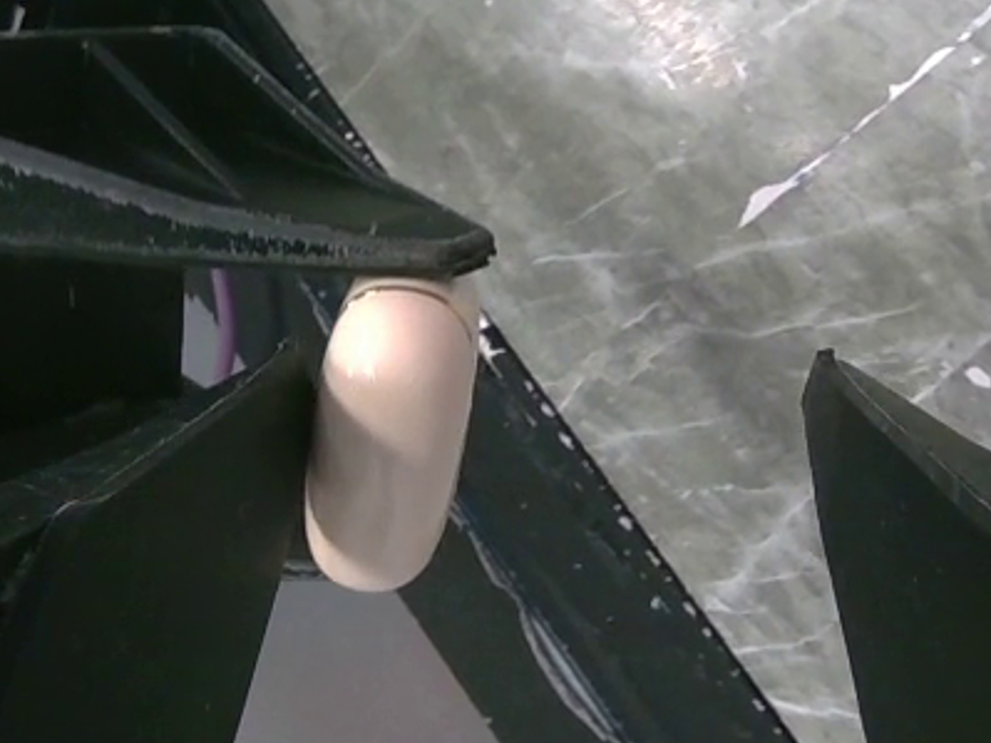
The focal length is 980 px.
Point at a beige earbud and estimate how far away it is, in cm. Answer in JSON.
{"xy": [403, 344], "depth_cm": 14.1}
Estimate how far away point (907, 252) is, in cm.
30.7
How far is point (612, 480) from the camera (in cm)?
36.9
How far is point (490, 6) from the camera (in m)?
0.36
